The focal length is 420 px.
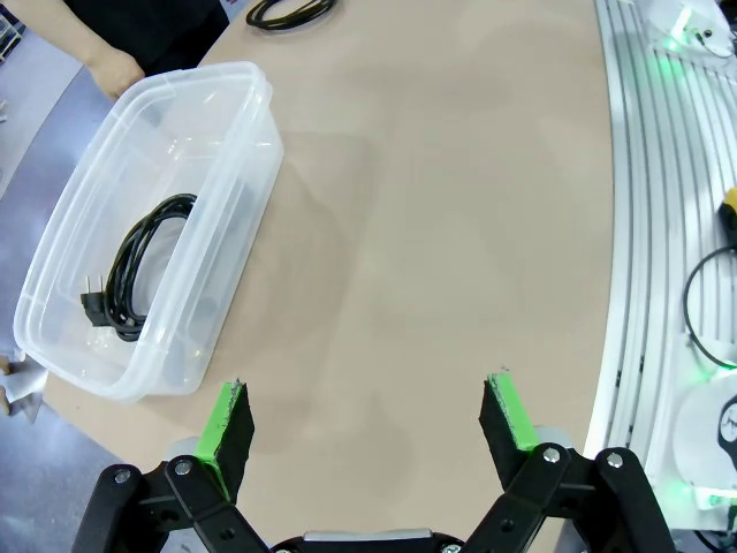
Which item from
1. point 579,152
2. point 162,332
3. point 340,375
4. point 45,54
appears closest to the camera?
point 162,332

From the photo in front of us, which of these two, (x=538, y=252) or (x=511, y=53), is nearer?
(x=538, y=252)

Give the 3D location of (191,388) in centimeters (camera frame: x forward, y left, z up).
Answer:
(35.7, 16.3, -9.7)

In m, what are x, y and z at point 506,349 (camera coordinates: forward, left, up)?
(0.333, -0.115, -0.055)

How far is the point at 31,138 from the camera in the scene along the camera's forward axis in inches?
94.05

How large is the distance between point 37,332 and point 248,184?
0.270 m

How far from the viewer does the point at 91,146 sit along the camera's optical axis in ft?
1.247

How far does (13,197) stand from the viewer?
6.985 feet

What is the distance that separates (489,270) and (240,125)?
25.4 centimetres

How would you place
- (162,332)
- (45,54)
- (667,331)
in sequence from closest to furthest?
(162,332) → (667,331) → (45,54)

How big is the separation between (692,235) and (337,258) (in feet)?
1.639

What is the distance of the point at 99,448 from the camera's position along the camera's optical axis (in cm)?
134.8

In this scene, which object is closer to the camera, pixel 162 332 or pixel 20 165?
pixel 162 332

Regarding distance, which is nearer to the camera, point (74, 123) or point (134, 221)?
point (134, 221)

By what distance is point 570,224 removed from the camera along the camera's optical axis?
1.178 ft

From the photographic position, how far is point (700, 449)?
1.087 ft

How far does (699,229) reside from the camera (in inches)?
18.34

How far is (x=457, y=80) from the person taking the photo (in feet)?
1.470

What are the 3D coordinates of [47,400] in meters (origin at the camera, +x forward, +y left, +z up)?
(0.409, 0.410, -0.149)

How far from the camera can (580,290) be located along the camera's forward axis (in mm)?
336

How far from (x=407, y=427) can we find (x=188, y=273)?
0.695ft

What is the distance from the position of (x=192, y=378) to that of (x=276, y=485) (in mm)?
122

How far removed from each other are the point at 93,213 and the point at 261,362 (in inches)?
10.33
